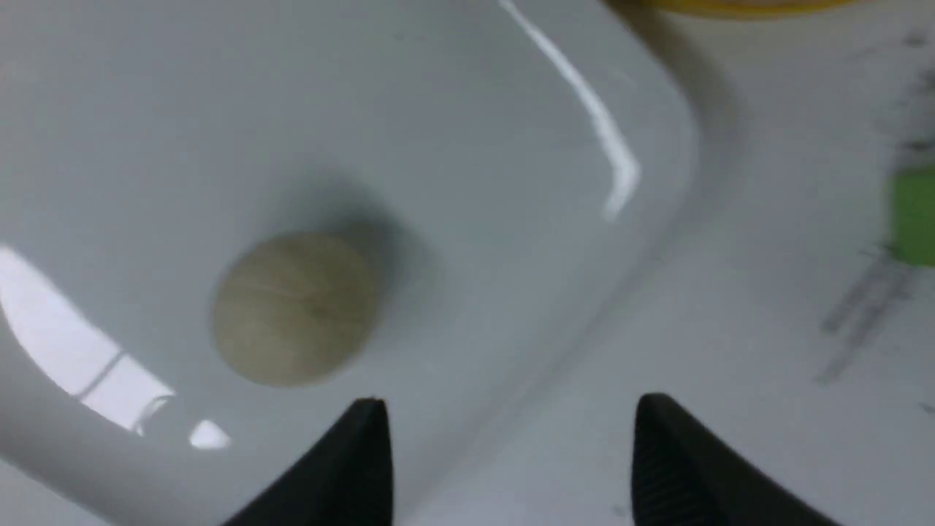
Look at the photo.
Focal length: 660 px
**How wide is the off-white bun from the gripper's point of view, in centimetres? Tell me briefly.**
About 5.1 cm across.

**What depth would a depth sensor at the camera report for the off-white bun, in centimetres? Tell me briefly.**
20.8 cm from the camera.

